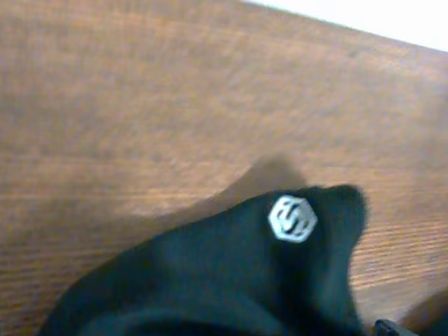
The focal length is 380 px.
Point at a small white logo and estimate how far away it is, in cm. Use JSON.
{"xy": [293, 219], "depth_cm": 15.2}
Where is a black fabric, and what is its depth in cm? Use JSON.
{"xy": [207, 328], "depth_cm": 13.4}
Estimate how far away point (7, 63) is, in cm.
13.0
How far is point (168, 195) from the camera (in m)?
0.148
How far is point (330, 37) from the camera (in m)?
0.209
